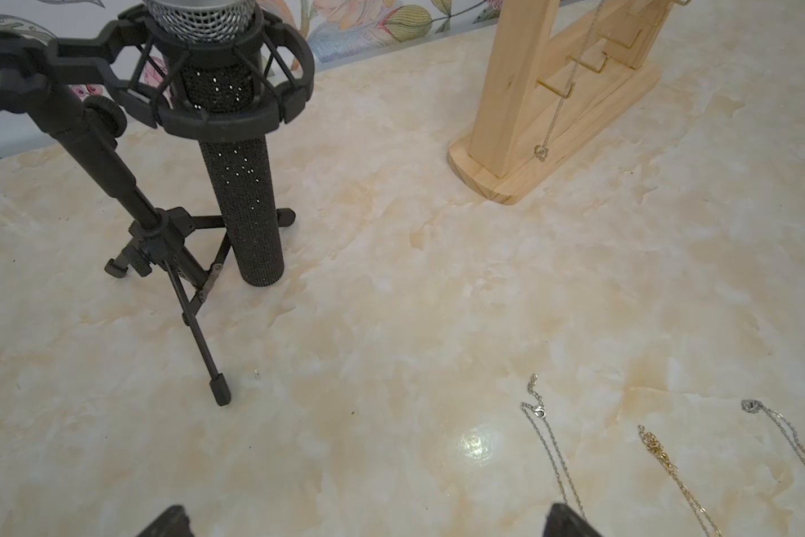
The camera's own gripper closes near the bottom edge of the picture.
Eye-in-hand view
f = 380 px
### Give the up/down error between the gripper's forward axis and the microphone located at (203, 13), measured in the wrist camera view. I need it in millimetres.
You need 120 mm up.

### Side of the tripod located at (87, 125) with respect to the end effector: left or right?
Left.

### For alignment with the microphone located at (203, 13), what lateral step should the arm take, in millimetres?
About 67 mm left, I think.

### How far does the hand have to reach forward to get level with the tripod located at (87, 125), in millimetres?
Roughly 150 mm ahead of the tips.

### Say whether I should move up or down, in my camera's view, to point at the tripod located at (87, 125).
Needs to go up.

